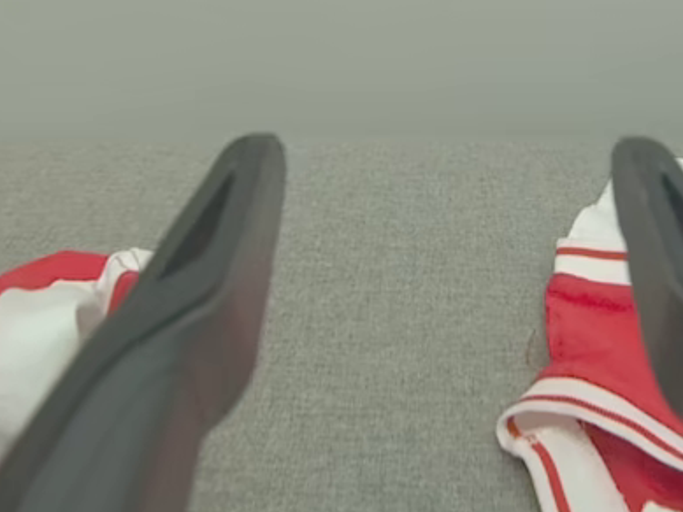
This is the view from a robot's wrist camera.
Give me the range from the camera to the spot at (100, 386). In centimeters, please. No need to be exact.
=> It's about 8 cm away.
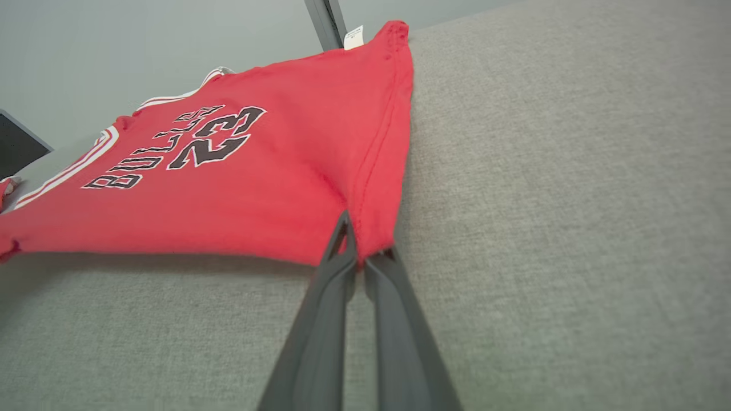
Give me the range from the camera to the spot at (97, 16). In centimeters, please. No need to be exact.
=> It's about 57 cm away.
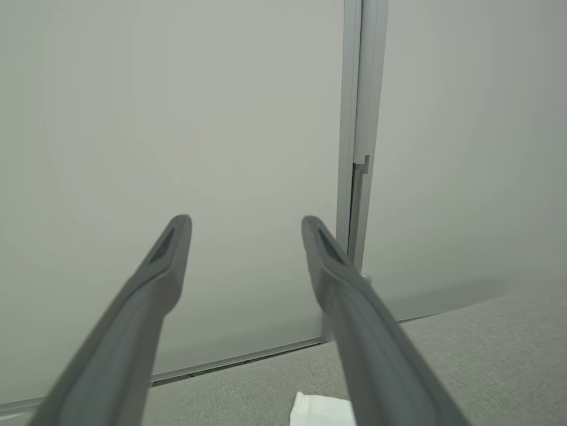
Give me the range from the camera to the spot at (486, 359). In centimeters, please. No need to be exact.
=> It's about 32 cm away.
